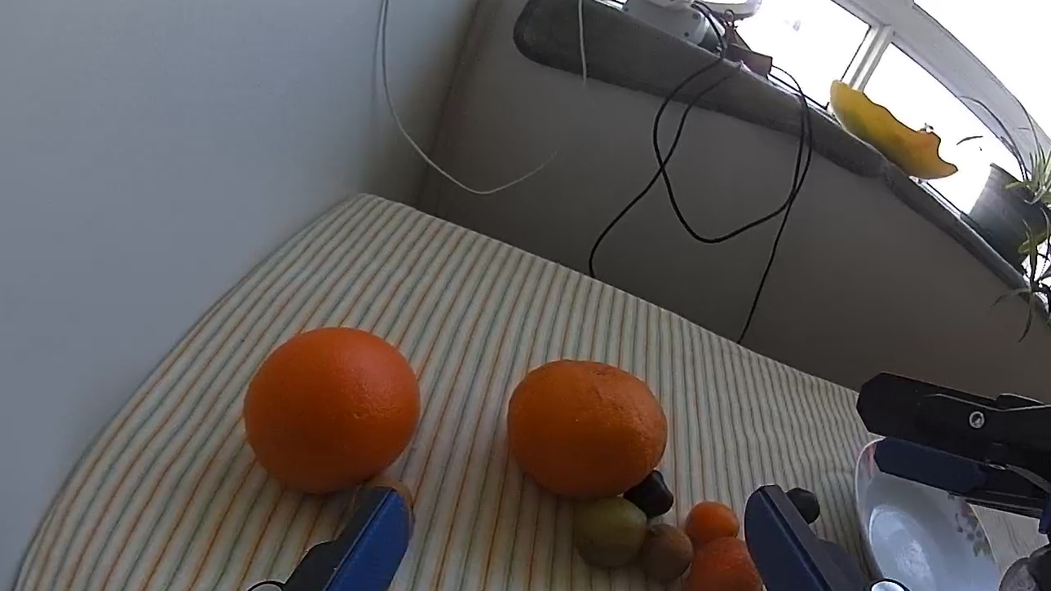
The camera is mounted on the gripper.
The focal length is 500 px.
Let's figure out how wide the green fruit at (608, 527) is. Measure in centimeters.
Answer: Probably around 3.2 centimeters.
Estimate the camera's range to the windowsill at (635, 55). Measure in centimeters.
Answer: It's 43.6 centimeters away.
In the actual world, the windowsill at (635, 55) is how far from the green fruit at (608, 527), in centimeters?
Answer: I get 44.1 centimeters.
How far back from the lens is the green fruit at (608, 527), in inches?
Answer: It's roughly 8.1 inches from the lens.
